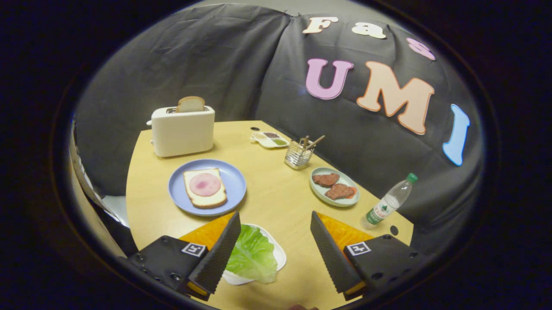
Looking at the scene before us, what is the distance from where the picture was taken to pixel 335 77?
550 mm

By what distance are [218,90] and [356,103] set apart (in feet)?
2.626

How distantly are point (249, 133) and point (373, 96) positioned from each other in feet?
2.098

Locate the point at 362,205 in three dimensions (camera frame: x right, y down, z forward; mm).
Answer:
(302, 189, 430)

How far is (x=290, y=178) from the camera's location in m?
0.476

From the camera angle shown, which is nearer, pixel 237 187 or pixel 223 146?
pixel 237 187

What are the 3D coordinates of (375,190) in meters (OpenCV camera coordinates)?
(0.472, 0.172, 0.567)

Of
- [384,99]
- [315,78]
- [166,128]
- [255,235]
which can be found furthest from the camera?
[315,78]

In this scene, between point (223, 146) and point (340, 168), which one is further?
point (340, 168)

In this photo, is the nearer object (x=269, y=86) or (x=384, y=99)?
(x=384, y=99)

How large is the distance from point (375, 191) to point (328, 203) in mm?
362

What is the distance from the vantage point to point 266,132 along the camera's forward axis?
29.40 inches

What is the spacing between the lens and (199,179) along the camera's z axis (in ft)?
1.041

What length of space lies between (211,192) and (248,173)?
157mm

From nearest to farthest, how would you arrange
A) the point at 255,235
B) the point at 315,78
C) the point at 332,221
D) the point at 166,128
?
the point at 332,221 → the point at 255,235 → the point at 166,128 → the point at 315,78

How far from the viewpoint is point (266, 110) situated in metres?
0.962

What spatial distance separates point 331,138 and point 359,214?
452mm

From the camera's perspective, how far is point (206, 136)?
41.8cm

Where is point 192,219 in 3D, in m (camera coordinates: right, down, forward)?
(-0.191, 0.148, 0.240)

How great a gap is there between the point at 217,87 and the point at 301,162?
29.50 inches

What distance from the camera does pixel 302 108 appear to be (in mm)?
760

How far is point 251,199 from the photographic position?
13.84 inches

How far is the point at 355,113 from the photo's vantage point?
1.813ft
